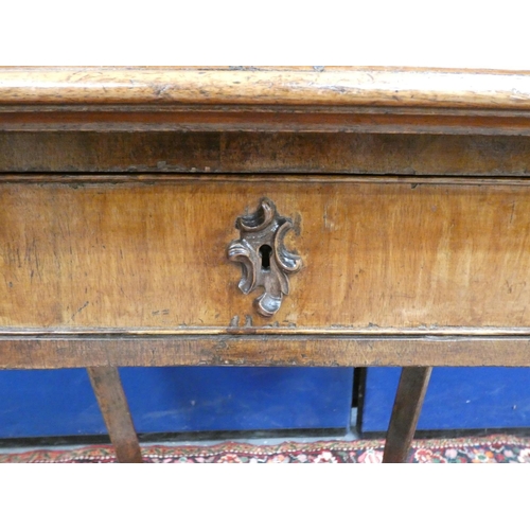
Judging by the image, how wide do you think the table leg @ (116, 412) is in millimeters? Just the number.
30
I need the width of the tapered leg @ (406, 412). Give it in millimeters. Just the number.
30
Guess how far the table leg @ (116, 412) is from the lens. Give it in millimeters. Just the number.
945
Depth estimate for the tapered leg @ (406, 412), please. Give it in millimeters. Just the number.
928
